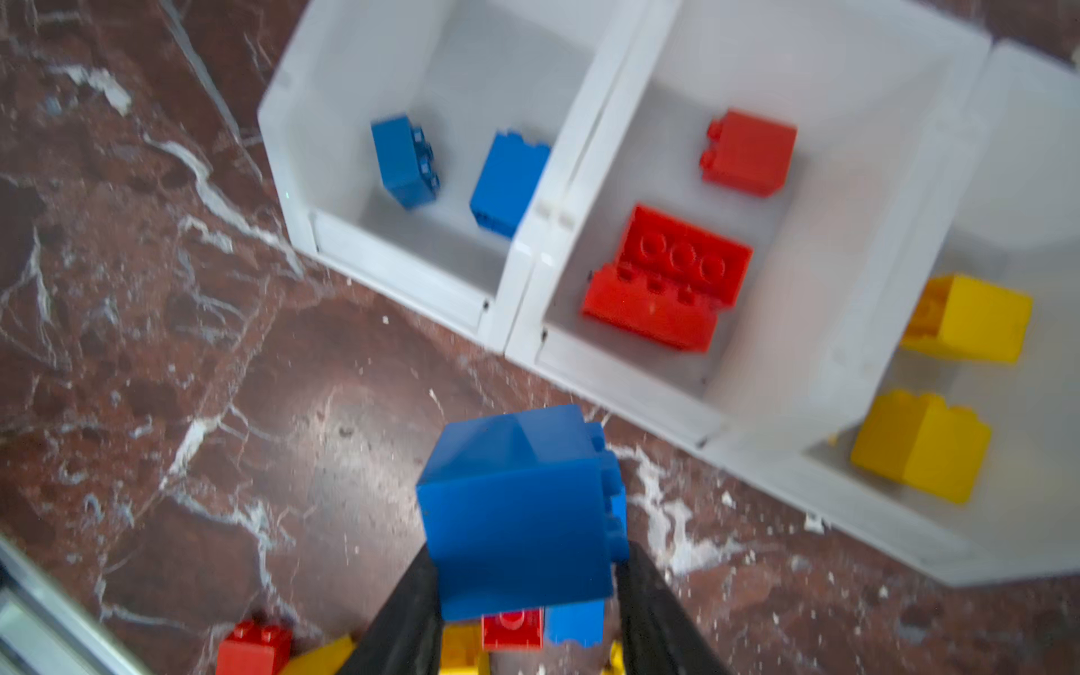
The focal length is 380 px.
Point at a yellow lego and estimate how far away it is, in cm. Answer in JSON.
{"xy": [920, 441], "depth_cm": 18.2}
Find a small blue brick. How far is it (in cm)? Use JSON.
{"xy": [515, 162], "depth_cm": 19.0}
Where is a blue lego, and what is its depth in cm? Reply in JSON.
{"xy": [519, 484], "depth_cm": 7.8}
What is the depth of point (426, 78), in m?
0.224
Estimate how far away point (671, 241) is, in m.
0.198
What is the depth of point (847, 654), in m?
0.214
